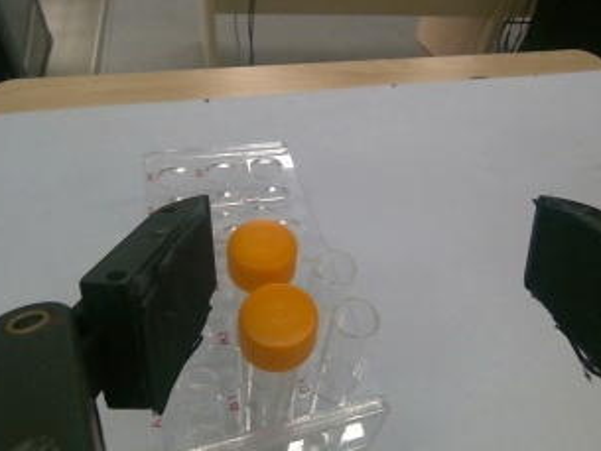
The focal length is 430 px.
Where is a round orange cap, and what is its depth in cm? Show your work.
Position in the image: (278, 312)
Endpoints: (278, 284), (278, 371)
Size in pixels = 371 - 284 = 87 px
Actual size ≈ 2.2 cm
Depth = focal length × actual size / size in pixels = 430 × 2.2 / 87 = 10.9 cm
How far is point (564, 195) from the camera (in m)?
0.36
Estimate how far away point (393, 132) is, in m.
0.40
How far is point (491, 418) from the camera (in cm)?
21.9
